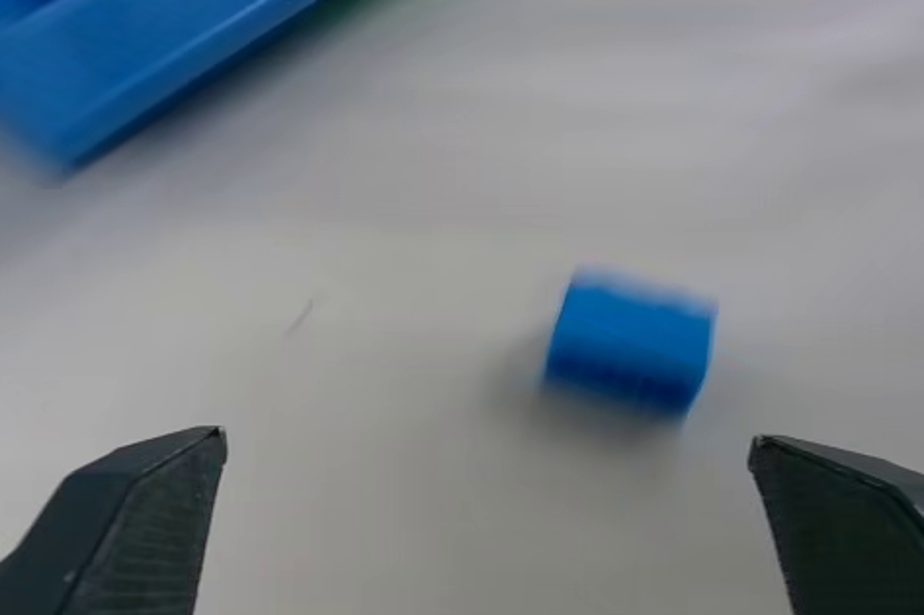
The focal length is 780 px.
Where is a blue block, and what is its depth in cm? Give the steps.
Pixel: (630, 344)
Endpoints: (557, 324), (708, 365)
Size in pixels = sqrt((708 - 557)**2 + (365 - 324)**2) = 156 px
True size ~ 3.1 cm
Distance = focal length * true size / size in pixels = 780 * 3.1 / 156 = 15.5 cm
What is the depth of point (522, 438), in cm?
15.5
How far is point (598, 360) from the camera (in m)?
0.154
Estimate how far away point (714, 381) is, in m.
0.161
